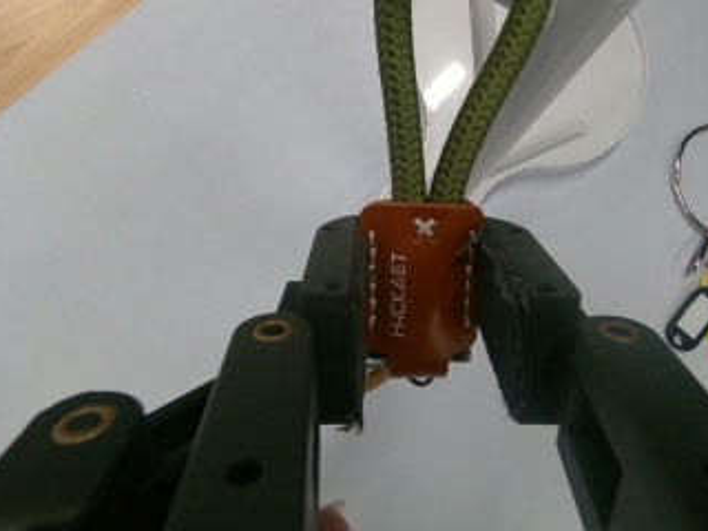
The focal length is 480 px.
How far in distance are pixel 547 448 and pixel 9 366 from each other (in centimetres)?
29.2

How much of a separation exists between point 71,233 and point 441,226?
244mm

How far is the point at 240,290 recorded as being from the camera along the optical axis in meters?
0.273

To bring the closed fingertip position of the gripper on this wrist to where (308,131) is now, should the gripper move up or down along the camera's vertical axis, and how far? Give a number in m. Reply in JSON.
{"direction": "up", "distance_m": 0.077}

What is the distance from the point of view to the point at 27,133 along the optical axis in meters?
0.283

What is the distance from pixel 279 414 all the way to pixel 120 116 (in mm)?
281

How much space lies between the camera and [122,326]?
26.6cm

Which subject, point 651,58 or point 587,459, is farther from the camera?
point 651,58

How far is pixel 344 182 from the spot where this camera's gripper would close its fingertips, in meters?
0.190

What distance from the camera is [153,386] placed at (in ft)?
0.854

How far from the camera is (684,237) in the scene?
0.987 feet

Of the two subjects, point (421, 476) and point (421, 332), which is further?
point (421, 476)

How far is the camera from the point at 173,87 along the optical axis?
29.4 centimetres

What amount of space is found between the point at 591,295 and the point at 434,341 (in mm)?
224

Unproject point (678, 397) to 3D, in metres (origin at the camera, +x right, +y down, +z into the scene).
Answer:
(0.042, 0.017, 0.059)

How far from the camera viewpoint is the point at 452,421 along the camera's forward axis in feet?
0.877

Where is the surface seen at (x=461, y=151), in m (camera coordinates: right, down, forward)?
(0.023, -0.024, 0.101)

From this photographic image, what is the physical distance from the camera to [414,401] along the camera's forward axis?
268mm

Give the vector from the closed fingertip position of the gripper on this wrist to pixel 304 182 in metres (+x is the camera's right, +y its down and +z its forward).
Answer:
(-0.042, -0.045, 0.181)

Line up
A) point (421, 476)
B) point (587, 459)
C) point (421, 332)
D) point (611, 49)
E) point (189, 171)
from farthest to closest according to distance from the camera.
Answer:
point (611, 49)
point (189, 171)
point (421, 476)
point (421, 332)
point (587, 459)

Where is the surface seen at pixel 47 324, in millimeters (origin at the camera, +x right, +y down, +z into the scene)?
(-160, 31, 263)

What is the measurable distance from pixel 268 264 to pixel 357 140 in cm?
9.3

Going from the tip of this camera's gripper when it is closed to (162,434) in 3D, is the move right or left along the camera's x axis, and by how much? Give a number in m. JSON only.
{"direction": "left", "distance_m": 0.040}

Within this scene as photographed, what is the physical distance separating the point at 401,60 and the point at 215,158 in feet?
0.694

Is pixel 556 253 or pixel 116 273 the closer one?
pixel 116 273

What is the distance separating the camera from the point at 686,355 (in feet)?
0.937

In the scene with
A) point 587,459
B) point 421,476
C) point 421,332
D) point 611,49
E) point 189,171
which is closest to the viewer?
point 587,459
